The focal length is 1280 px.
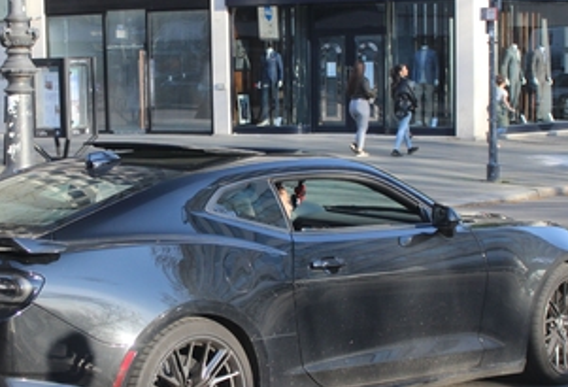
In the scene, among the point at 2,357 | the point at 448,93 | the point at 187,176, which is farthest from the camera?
the point at 448,93

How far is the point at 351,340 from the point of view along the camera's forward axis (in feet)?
20.6

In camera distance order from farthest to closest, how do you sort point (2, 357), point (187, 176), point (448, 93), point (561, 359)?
point (448, 93) → point (561, 359) → point (187, 176) → point (2, 357)

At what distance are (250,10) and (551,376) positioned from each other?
75.0 ft

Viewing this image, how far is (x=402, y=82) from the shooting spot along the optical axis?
80.5 ft

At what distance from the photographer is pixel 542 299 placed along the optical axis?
7.29m

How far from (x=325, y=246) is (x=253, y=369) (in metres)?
0.75

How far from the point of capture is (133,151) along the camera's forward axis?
6.73 meters

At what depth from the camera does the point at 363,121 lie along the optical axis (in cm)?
2402

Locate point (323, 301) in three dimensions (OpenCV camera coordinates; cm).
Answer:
(19, 52, 616)

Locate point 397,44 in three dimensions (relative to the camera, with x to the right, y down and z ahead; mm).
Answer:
(2470, -3262, 28422)

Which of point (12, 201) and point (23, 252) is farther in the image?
point (12, 201)

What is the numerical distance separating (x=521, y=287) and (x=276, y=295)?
1.83 m

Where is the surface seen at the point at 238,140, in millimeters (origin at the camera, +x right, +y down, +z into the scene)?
(-984, -1144, 27805)

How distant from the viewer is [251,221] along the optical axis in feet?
20.0

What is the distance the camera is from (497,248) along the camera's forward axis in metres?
7.10

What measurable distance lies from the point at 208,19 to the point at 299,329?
24.4 meters

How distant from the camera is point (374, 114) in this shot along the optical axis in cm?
2893

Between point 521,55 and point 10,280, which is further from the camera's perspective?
point 521,55

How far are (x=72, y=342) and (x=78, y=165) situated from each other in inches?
61.6

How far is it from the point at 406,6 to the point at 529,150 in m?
4.51

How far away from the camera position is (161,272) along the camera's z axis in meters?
5.54

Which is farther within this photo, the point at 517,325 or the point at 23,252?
the point at 517,325
